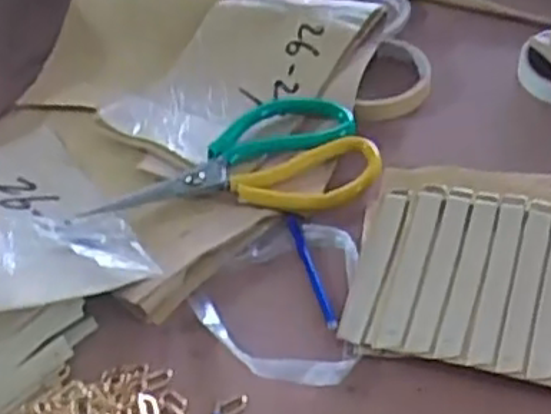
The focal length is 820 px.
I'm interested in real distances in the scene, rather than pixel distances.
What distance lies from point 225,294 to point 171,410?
3.18 inches

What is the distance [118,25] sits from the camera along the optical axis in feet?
2.168

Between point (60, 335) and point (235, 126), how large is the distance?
183 mm

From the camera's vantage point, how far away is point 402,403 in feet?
1.372

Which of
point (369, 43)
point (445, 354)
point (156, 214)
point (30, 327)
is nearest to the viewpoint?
point (445, 354)

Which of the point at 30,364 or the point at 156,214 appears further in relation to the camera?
the point at 156,214

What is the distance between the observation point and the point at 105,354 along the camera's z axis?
46.2cm

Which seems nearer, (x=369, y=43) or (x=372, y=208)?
(x=372, y=208)

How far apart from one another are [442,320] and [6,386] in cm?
24.0

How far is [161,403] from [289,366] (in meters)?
0.073

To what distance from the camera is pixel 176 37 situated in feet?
2.196

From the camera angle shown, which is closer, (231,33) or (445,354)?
(445,354)

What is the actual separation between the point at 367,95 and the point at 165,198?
0.552 feet

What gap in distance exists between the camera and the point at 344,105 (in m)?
0.582

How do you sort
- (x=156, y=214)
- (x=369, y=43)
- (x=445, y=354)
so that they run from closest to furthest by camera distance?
(x=445, y=354) < (x=156, y=214) < (x=369, y=43)

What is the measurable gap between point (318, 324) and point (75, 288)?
136 mm

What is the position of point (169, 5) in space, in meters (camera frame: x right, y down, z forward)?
(-0.082, -0.157, 0.658)

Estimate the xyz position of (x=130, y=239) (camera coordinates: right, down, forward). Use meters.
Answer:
(-0.085, 0.020, 0.487)

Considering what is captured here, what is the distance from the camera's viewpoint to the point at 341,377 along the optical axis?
0.428m

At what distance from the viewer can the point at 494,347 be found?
41.7 centimetres

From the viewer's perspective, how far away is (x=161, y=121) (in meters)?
0.579

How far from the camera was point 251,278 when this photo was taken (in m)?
0.490

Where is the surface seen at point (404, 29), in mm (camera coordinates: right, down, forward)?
(103, -140, 657)
